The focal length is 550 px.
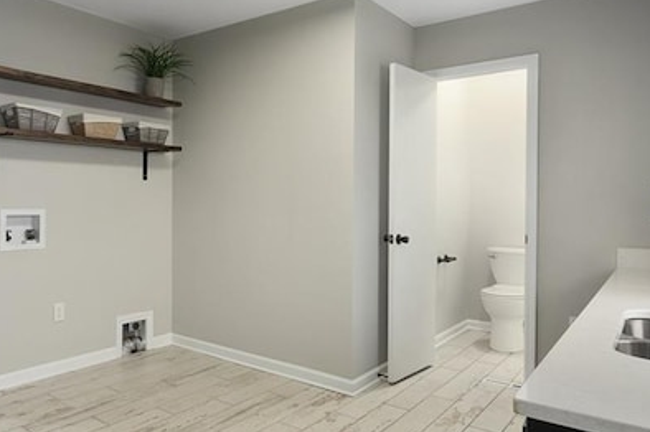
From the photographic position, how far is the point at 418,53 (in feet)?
13.3

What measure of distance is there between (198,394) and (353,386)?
0.92 m

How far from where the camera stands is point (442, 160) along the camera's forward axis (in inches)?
184

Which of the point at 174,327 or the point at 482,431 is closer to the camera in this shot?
the point at 482,431

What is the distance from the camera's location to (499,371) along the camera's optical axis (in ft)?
13.0

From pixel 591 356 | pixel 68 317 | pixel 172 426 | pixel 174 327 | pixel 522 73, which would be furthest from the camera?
pixel 522 73

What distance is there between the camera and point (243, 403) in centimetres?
313

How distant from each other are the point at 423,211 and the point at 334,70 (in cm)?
117

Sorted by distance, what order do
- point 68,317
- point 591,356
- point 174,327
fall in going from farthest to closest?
1. point 174,327
2. point 68,317
3. point 591,356

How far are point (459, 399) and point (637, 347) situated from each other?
5.63 feet

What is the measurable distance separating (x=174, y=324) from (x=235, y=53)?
210 cm

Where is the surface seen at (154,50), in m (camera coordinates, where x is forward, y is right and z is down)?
(3.94, -1.27, -1.23)

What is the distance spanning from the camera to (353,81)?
3344mm

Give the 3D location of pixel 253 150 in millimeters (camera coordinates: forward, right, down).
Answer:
(3768, -501, -450)

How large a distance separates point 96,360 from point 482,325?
3.27 m

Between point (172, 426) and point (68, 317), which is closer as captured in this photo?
point (172, 426)

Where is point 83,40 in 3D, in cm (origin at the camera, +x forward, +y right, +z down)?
(349, -162, -118)

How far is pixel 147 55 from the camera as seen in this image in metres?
3.85

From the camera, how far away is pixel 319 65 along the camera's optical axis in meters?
3.45

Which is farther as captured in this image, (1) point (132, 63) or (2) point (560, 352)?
(1) point (132, 63)

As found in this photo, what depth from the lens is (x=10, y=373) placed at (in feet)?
10.3

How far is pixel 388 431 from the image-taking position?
288 centimetres

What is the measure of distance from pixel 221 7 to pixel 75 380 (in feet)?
8.36
